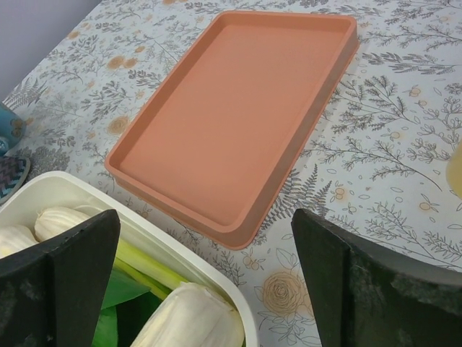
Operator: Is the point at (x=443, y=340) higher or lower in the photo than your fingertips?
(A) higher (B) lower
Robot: (B) lower
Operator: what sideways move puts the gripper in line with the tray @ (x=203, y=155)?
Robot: left 0.5 cm
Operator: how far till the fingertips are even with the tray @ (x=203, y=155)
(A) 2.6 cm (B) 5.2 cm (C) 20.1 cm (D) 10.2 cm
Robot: (C) 20.1 cm
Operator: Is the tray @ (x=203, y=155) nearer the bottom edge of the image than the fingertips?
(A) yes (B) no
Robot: (B) no
